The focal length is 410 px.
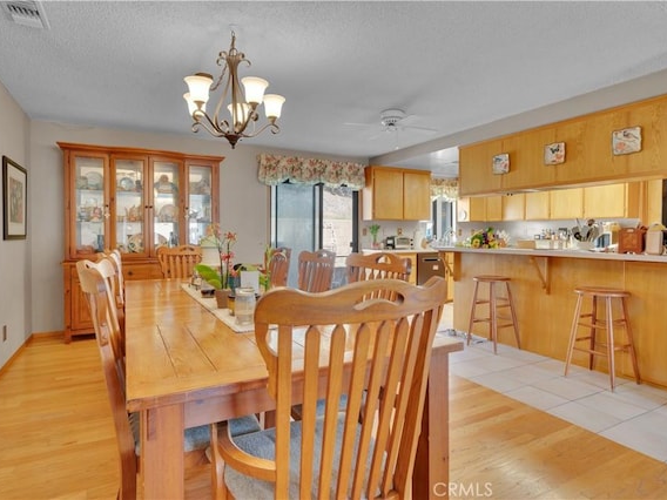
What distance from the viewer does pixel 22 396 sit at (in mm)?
2736

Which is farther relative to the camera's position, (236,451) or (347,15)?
(347,15)

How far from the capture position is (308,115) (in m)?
4.03

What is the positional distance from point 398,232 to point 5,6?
17.2 ft

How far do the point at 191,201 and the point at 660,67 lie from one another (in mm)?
4448

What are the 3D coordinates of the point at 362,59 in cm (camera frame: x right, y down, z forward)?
(19, -130, 277)

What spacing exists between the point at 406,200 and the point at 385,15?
4.09 metres

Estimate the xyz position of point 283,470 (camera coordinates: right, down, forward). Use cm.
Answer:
(-10, 44, 82)

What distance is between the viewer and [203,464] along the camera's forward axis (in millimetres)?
1289

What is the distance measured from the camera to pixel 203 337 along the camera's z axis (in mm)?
1401

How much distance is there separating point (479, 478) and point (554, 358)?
2.12 meters

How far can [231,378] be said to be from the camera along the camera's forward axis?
3.27ft

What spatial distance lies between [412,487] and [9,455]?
2003 mm

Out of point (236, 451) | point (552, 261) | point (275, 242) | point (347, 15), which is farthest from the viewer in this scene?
point (275, 242)

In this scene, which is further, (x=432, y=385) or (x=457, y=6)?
(x=457, y=6)

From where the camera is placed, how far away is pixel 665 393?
2790 mm

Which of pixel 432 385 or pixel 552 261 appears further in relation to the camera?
pixel 552 261

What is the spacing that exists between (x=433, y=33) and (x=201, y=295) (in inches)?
80.9

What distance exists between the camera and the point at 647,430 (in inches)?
89.0

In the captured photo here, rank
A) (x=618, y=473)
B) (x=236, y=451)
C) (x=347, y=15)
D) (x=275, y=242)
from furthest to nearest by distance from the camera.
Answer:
1. (x=275, y=242)
2. (x=347, y=15)
3. (x=618, y=473)
4. (x=236, y=451)

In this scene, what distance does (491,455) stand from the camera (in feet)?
6.60

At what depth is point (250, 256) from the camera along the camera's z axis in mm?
5305

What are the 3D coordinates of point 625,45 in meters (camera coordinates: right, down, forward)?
(1.86, -1.30, 2.60)
